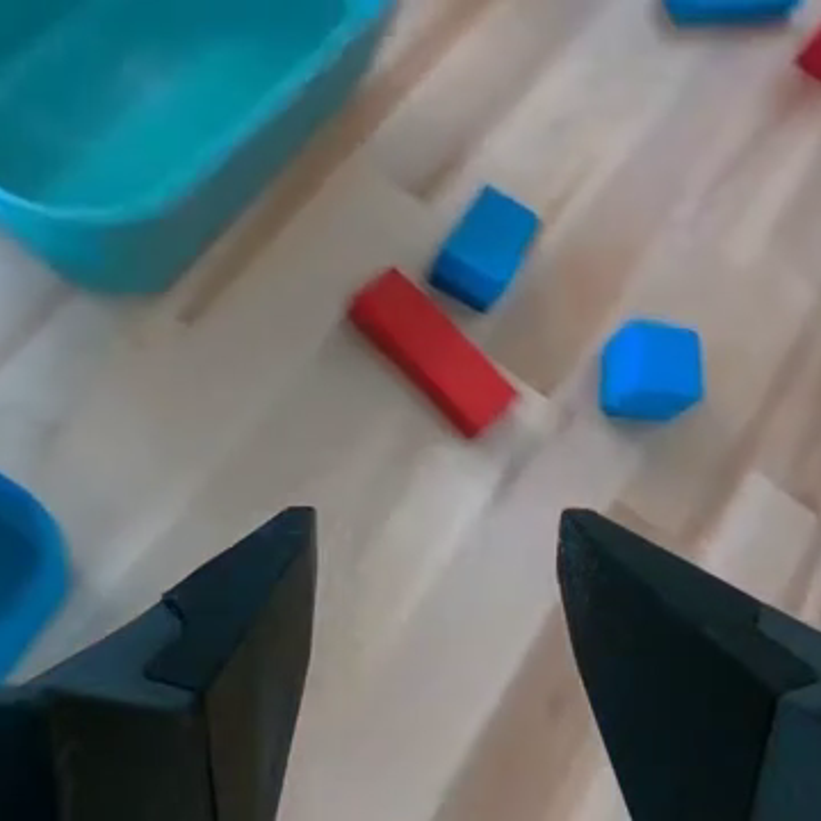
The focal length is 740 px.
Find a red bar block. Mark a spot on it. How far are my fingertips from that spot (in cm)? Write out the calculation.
Where the fingertips would meet: pixel (452, 547), depth: about 11.0 cm
Red bar block: pixel (395, 315), depth: about 29.2 cm
Ahead = object depth - fingertip depth = 29.2 - 11.0 = 18.2 cm
Right of the fingertips: about -0.5 cm
Down from the fingertips: about -5.9 cm
Total distance = sqrt(ahead^2 + right^2 + down^2) = sqrt(18.2^2 + (-0.5)^2 + (-5.9)^2) = 19.1 cm
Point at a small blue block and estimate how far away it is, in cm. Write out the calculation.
Position in the image: (482, 252)
Edges: (453, 231), (516, 268)
Size in the image = sqrt((516 - 453)^2 + (268 - 231)^2) = 73 px
Real size: about 3.0 cm
Distance = focal length * real size / size in the image = 740 * 3.0 / 73 = 30.4 cm
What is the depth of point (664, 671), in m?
0.077
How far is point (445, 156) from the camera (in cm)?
33.8
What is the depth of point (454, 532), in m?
0.282
